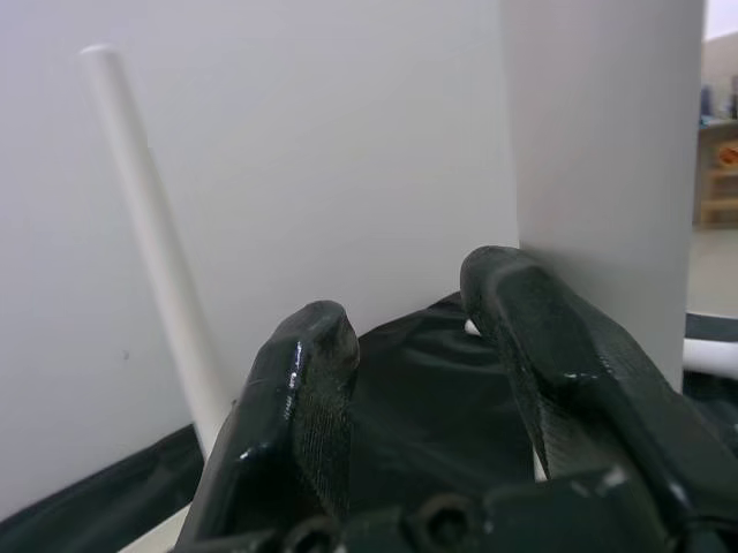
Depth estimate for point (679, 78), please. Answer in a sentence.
Looking through the camera, point (679, 78) is about 7 centimetres away.
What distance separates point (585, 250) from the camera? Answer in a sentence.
Point (585, 250) lies at roughly 9 centimetres from the camera.
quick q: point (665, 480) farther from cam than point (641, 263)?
no
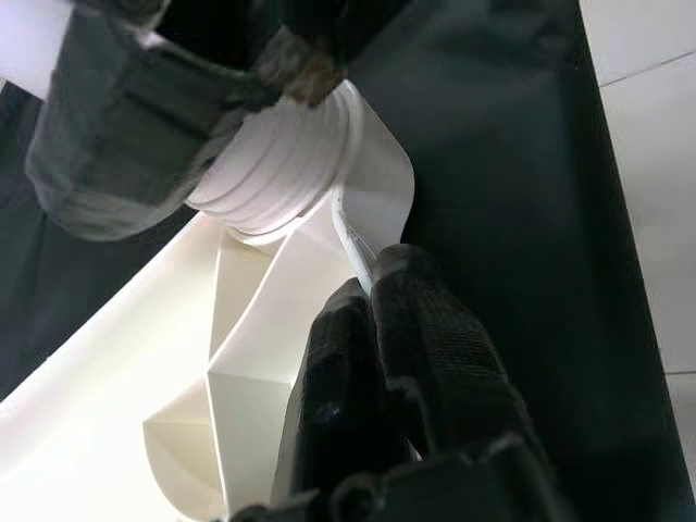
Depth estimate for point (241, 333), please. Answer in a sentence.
Looking through the camera, point (241, 333) is about 12 centimetres away.
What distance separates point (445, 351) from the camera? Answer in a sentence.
Point (445, 351) lies at roughly 6 centimetres from the camera.
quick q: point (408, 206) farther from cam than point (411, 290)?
yes
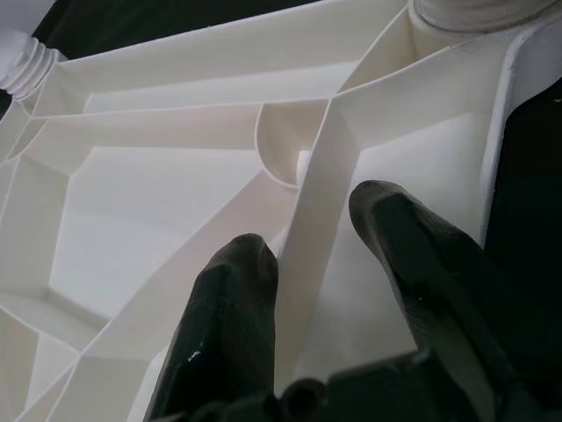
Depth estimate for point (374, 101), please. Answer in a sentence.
Looking through the camera, point (374, 101) is about 13 centimetres away.
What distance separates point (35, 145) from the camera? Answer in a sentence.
Point (35, 145) lies at roughly 25 centimetres from the camera.
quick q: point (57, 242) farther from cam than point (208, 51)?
yes
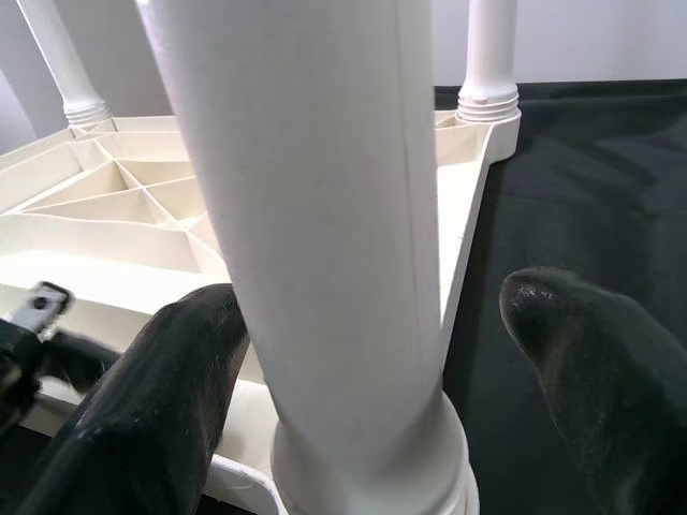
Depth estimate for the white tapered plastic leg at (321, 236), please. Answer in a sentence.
Looking through the camera, the white tapered plastic leg at (321, 236) is about 6 centimetres away.
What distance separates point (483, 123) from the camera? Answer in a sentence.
Point (483, 123) lies at roughly 37 centimetres from the camera.
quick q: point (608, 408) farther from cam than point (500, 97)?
no
